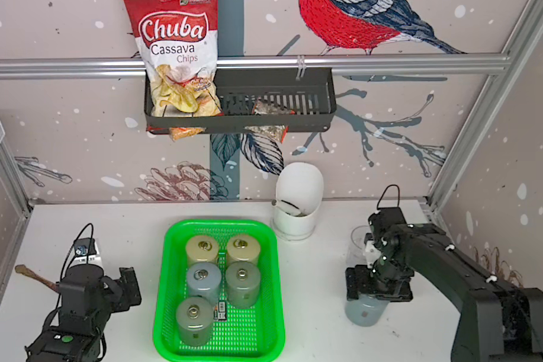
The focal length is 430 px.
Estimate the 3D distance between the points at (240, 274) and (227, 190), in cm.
37.5
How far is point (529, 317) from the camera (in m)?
0.514
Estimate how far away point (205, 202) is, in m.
1.269
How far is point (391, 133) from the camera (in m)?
1.140
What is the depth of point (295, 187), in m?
1.091
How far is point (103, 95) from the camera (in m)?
1.034
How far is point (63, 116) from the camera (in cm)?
107.4
